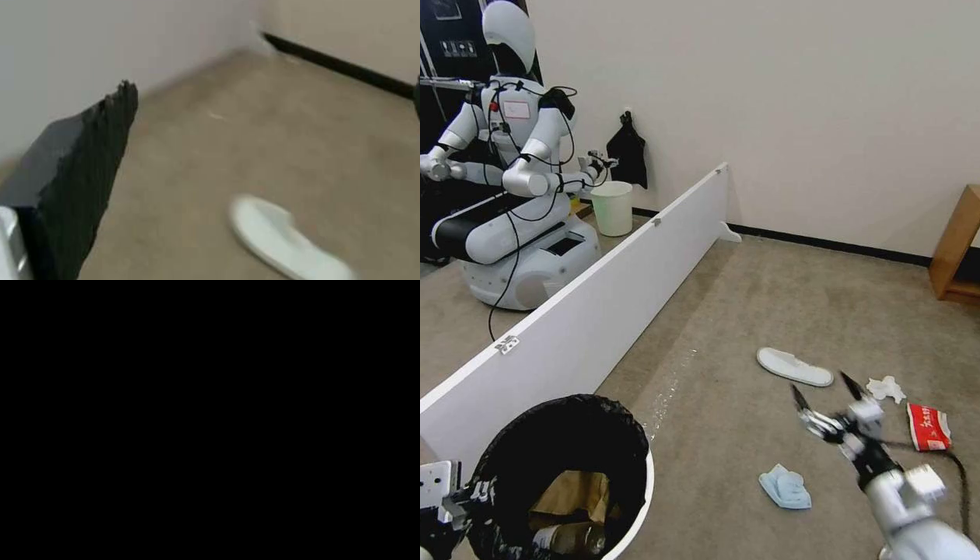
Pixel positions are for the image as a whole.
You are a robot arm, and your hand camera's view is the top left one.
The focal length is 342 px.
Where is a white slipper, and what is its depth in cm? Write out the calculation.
Position in the image: (291, 250)
Edge pixels: (276, 270), (303, 235)
Size in pixels = √((303 − 276)² + (270 − 235)²) = 44 px
Actual size ≈ 8.6 cm
Distance = focal length × actual size ÷ size in pixels = 342 × 8.6 ÷ 44 = 66.8 cm
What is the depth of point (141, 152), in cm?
84.5
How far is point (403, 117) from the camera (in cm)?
126.8
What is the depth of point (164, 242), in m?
0.639
